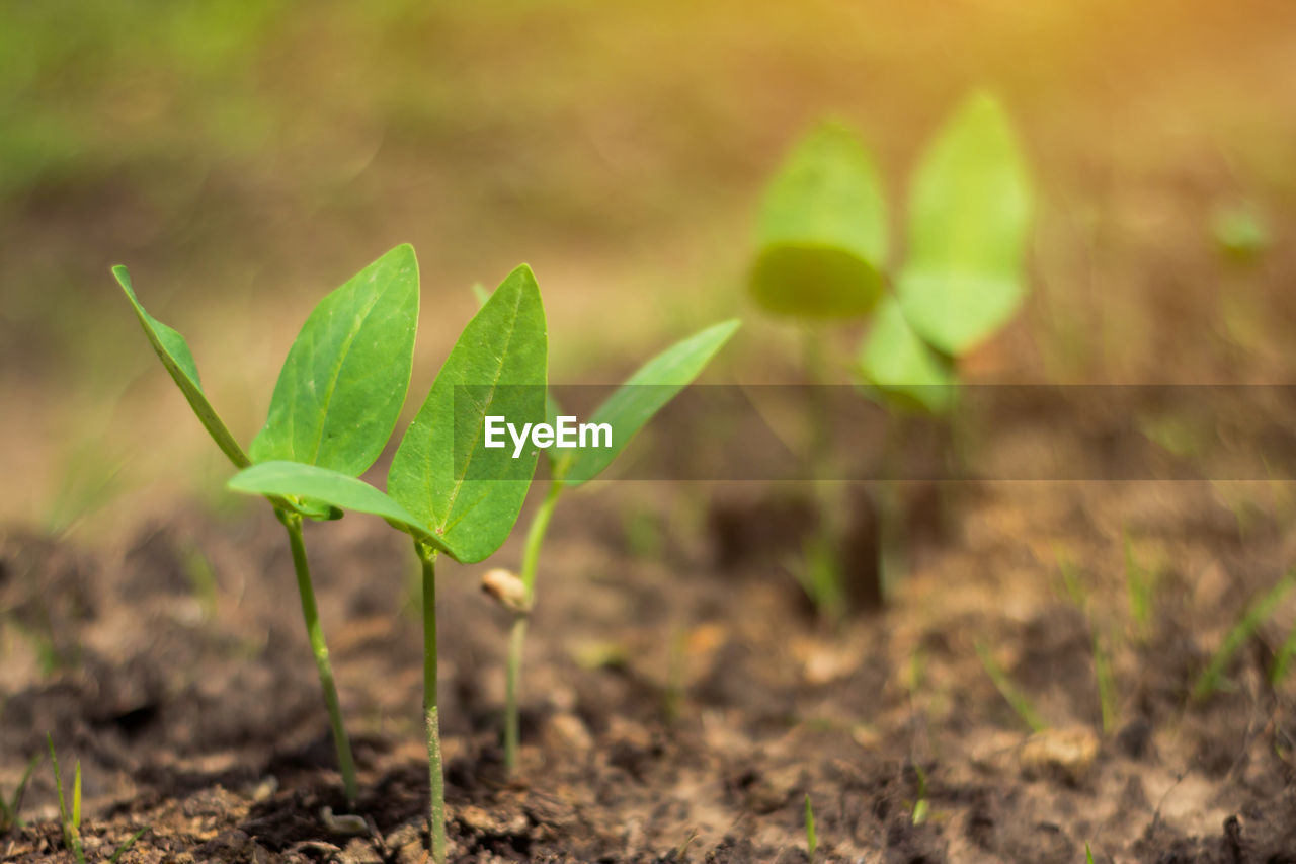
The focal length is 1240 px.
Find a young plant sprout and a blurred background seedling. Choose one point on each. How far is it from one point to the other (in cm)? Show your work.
Young plant sprout: pixel (319, 412), depth ≈ 18.5 cm
Blurred background seedling: pixel (893, 295), depth ≈ 28.7 cm
Offset across the image ≈ 10.9 cm
Depth offset = 28.7 − 18.5 = 10.2 cm
Total distance = √(offset across the image² + depth offset²) = √(10.9² + 10.2²) = 14.9 cm
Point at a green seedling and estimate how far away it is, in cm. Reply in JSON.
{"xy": [442, 467], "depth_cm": 18.1}
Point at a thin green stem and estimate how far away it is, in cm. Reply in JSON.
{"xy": [322, 654], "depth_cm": 19.8}
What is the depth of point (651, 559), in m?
0.312
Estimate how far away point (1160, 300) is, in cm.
37.0
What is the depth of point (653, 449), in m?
0.352
